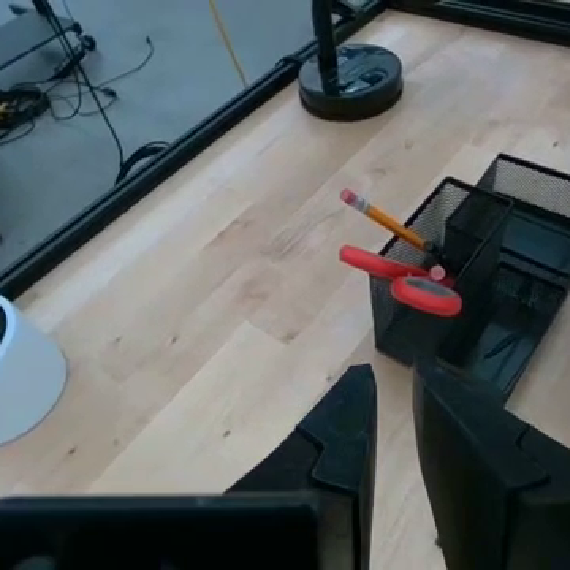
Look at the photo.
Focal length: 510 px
For the fingers to line up with the red-handled scissors, the hand should shift 32 mm to the right.
The red-handled scissors has a depth from the camera of 265 mm.
